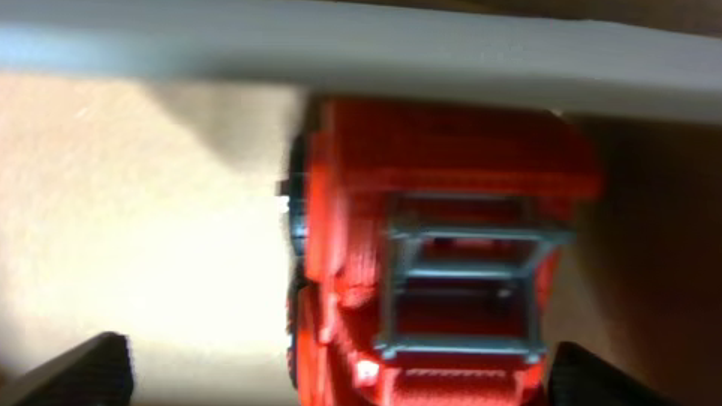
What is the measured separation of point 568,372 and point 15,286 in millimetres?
157

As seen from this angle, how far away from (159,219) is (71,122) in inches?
1.41

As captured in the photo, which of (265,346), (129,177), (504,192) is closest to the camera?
(504,192)

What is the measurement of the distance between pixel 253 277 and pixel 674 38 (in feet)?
0.44

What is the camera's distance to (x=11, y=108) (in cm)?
12.5

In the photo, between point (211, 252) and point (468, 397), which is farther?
point (211, 252)

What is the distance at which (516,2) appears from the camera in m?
0.12

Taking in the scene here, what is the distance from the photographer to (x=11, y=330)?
0.15 meters

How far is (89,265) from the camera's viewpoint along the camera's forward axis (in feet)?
0.48

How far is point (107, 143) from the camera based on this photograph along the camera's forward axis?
0.428 ft

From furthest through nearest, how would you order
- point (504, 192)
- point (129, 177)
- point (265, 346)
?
point (265, 346)
point (129, 177)
point (504, 192)

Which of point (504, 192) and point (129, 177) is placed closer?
point (504, 192)

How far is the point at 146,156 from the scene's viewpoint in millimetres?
133

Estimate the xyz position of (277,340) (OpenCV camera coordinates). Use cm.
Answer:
(-2.7, 4.5, 15.9)

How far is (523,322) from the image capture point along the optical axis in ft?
0.28

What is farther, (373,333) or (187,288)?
(187,288)

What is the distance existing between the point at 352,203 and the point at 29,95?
0.10 m

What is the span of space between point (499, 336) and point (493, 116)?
0.04 metres

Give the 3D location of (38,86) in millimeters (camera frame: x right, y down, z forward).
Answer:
(-86, -31, 123)

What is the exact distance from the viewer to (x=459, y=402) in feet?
0.28

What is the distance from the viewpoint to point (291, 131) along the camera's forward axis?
0.427 feet

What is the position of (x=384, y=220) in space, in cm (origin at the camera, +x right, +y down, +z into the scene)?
(0.4, 0.3, 8.4)

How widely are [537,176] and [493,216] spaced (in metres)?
0.01
